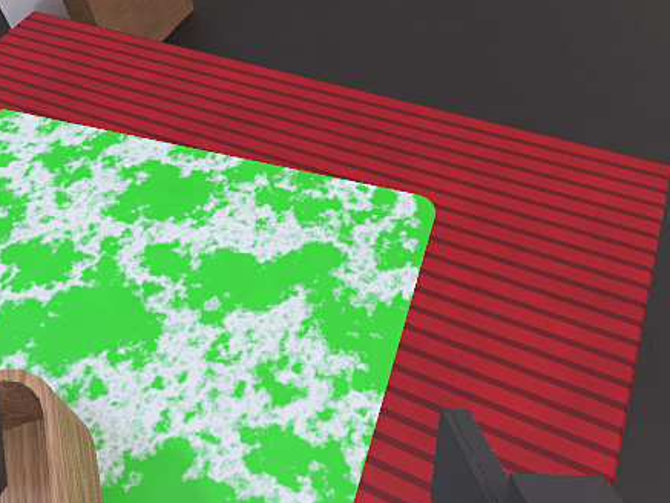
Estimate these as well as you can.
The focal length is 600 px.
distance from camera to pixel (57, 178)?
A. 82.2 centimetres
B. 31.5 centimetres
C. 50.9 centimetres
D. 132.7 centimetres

C.

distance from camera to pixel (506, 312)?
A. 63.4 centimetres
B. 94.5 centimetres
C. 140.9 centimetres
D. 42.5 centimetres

D.

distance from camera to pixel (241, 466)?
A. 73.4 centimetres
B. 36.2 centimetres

B.

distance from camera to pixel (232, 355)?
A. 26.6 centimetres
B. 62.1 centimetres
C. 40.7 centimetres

C.

